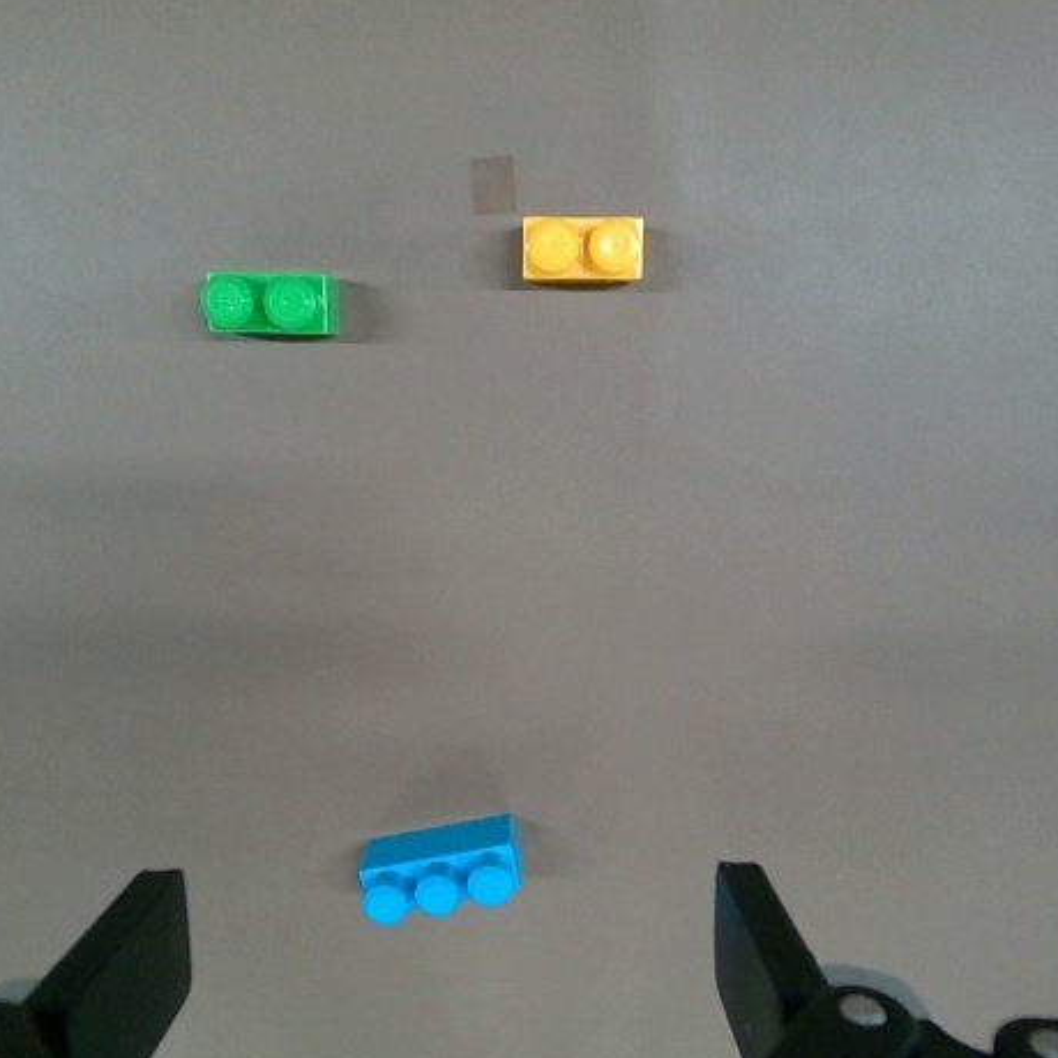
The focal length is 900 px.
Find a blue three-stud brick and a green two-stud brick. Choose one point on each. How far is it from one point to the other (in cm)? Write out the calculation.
Blue three-stud brick: at (439, 867), depth ≈ 54.2 cm
Green two-stud brick: at (270, 300), depth ≈ 45.7 cm
Gap across the image ≈ 33.1 cm
Depth gap = 54.2 − 45.7 = 8.5 cm
Distance = √(gap across the image² + depth gap²) = √(33.1² + 8.5²) = 34.2 cm
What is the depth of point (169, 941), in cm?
14.6
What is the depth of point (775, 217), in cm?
49.3
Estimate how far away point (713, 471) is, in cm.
52.4
